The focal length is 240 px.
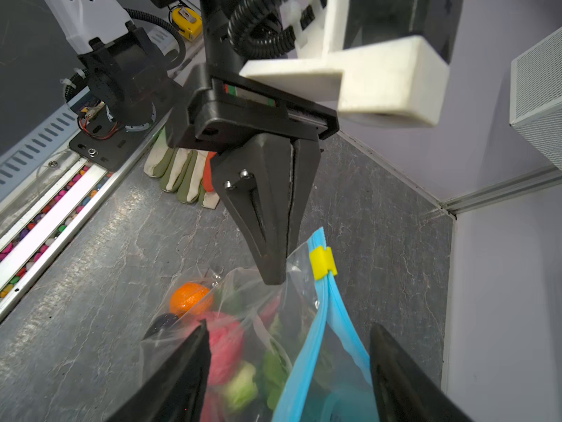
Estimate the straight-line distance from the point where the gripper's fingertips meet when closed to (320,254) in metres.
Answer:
0.038

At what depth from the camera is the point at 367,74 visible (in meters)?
0.078

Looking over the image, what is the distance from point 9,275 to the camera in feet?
1.031

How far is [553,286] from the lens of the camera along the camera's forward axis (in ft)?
1.419

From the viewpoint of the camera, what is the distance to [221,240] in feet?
1.357

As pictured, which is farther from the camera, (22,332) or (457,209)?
(457,209)

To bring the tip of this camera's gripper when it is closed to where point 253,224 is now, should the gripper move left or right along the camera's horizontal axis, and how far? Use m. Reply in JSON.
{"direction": "left", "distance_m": 0.020}

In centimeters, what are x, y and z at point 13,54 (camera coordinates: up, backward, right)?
(22.8, -37.7, -41.6)

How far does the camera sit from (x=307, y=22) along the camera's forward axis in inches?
4.36

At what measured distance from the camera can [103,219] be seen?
1.187ft

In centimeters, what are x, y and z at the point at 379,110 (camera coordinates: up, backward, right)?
(3.2, -7.8, 3.3)

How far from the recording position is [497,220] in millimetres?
575

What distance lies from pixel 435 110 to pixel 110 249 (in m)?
0.416

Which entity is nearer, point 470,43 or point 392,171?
point 470,43

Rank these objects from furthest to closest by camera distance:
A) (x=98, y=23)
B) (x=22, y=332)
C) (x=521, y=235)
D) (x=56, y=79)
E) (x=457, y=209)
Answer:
(x=457, y=209), (x=521, y=235), (x=56, y=79), (x=22, y=332), (x=98, y=23)

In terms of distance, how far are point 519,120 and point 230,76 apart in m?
0.403

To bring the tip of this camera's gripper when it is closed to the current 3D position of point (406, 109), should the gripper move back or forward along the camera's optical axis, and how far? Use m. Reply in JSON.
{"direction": "back", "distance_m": 0.023}

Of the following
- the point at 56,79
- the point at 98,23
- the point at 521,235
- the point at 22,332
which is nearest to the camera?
the point at 98,23

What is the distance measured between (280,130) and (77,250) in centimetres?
36.5

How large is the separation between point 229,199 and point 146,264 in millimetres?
279

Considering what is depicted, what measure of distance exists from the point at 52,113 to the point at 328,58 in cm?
47.7

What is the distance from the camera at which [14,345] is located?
298 mm

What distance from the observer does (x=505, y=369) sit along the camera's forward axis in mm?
442

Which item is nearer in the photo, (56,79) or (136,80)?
(136,80)

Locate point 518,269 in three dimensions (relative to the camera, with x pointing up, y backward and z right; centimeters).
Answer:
(-11.6, -49.2, 50.8)

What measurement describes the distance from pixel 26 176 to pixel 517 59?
75.7cm

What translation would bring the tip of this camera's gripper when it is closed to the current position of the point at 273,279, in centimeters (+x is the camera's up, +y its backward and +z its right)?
(0.9, -4.8, -0.6)
